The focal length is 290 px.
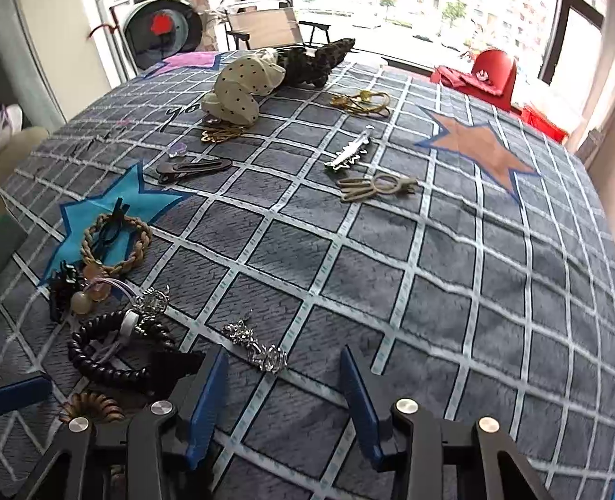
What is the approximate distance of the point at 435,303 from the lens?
0.463 ft

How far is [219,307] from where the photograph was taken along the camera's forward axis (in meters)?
0.138

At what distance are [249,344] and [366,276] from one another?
0.069 meters

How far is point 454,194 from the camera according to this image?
0.635 ft

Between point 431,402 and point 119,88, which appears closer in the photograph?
point 431,402

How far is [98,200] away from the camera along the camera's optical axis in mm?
190

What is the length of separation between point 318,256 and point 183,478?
129 millimetres

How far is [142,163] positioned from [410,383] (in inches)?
10.00

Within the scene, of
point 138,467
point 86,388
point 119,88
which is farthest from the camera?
point 119,88

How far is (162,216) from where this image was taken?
0.175 metres

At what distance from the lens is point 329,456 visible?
0.320 ft

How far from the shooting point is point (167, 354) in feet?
0.353

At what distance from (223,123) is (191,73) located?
220 mm

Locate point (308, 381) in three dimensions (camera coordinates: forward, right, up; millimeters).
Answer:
(118, 1, -57)

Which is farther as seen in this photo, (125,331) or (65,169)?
(65,169)

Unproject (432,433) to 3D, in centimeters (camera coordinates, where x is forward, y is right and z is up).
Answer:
(6.1, 3.5, -4.7)

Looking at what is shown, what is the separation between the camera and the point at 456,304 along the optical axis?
0.141 meters

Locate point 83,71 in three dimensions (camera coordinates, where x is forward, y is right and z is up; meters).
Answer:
(0.725, -0.846, 0.748)

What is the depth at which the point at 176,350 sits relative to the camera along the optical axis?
11.3 centimetres

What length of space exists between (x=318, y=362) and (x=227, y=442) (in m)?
0.054

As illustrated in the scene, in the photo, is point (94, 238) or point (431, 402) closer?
point (431, 402)

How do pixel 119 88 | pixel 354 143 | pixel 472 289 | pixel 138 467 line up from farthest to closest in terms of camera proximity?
pixel 119 88, pixel 354 143, pixel 472 289, pixel 138 467

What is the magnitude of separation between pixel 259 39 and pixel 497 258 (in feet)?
5.388
